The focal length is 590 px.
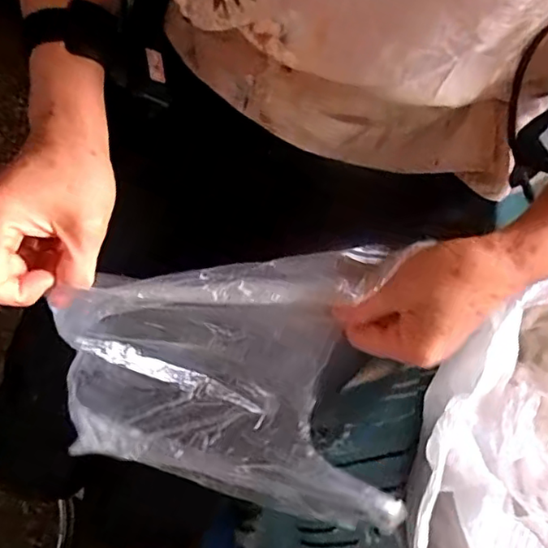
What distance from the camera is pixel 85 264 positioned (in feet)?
1.195

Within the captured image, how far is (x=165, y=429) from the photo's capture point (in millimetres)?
460

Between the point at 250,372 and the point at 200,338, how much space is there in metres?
0.054

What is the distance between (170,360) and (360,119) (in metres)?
0.216

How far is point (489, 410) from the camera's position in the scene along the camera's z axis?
46.4cm

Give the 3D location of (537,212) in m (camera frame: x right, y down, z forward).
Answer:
(0.168, -0.039, 0.376)

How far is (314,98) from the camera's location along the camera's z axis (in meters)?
0.397

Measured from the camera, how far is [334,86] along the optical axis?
38.7cm

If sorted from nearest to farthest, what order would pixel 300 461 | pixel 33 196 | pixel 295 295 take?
pixel 33 196 < pixel 295 295 < pixel 300 461

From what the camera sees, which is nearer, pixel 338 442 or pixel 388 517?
pixel 388 517

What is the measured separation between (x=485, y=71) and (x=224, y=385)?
0.923 feet

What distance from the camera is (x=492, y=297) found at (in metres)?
0.368

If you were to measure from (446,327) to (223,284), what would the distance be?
144 millimetres

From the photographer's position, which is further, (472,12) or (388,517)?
(388,517)

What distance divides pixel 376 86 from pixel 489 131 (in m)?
0.114

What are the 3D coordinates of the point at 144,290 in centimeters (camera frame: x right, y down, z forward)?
(-8.4, 1.0, 37.8)

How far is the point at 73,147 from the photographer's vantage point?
36.2 centimetres

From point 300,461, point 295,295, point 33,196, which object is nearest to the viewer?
point 33,196

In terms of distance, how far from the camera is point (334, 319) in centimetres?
40.8

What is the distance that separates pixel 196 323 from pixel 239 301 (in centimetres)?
3.4

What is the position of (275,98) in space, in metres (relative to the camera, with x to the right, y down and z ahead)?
(0.001, -0.122, 0.409)

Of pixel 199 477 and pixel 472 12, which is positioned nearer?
pixel 472 12

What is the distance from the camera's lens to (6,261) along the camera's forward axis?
34.1cm
